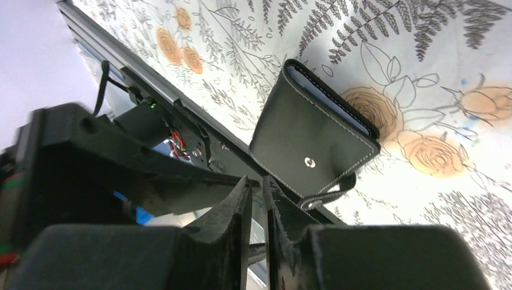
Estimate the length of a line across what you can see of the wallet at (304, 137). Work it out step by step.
Physical size ≈ 8.3 cm
Endpoints: (265, 104), (355, 181)
Size in pixels = √((355 - 265)² + (181 - 104)²) = 118 px
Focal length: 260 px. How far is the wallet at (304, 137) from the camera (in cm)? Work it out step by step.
Depth = focal length × physical size / size in pixels = 260 × 8.3 / 118 = 18.3 cm
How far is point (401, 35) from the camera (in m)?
0.117
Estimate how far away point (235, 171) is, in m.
0.339
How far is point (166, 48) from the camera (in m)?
0.278
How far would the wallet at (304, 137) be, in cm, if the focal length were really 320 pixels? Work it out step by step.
Depth = focal length × physical size / size in pixels = 320 × 8.3 / 118 = 22.5 cm
